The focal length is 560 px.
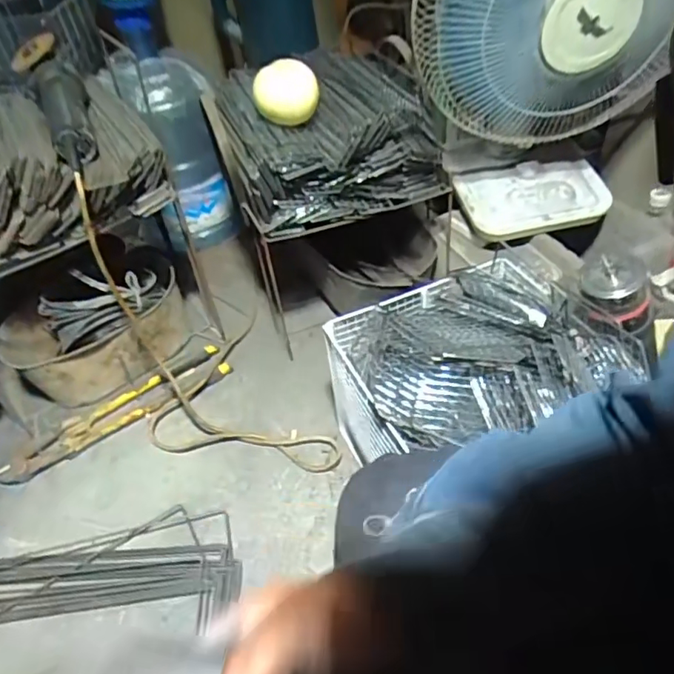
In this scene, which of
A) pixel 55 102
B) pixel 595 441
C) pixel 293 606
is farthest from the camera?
pixel 55 102

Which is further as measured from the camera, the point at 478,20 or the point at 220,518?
the point at 220,518

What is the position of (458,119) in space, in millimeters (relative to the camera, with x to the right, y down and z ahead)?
(191, -340, 870)

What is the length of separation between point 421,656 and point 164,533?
27.04 inches

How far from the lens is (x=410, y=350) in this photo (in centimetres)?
68.4

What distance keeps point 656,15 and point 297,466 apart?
2.661 ft

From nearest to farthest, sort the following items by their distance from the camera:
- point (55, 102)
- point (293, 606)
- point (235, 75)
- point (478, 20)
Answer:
point (293, 606) → point (478, 20) → point (55, 102) → point (235, 75)

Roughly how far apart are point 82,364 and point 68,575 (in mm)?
335

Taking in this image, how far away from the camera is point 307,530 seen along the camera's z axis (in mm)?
844

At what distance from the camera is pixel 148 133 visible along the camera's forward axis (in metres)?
0.800

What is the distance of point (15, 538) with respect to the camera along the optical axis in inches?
34.05

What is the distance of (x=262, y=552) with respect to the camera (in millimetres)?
823

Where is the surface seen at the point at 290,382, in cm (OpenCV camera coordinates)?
(-8.7, 8.5, 104.4)

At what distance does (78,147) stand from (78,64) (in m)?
1.398

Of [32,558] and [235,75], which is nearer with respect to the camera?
[32,558]

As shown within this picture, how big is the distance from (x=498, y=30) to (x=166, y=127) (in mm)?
654

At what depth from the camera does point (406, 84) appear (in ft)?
2.893

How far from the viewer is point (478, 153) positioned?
3.395ft

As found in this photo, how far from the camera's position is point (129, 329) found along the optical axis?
0.971m

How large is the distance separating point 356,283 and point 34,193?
52.3 centimetres

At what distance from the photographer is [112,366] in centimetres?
100.1

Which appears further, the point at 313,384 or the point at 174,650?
the point at 313,384

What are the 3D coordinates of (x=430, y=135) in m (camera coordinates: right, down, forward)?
(0.147, -0.315, 0.872)
